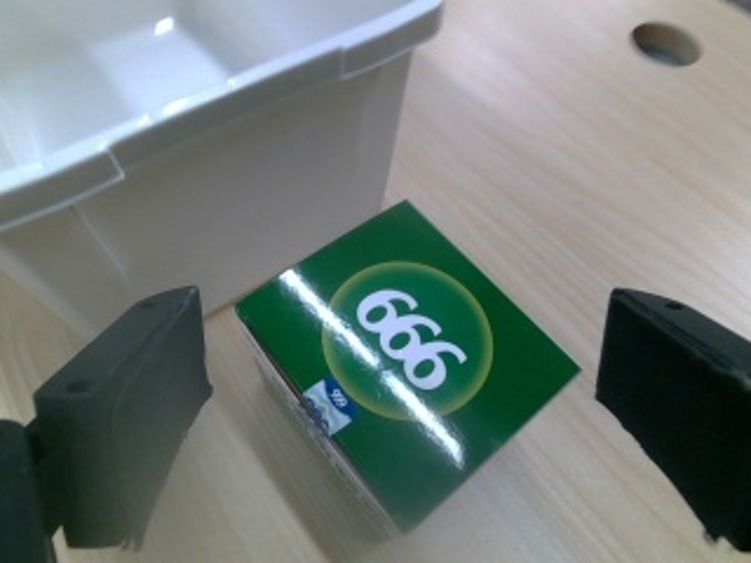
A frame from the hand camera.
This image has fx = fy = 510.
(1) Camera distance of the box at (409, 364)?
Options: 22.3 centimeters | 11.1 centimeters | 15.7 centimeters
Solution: 15.7 centimeters
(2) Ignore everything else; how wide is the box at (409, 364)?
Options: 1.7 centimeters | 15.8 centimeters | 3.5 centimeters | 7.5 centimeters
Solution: 7.5 centimeters
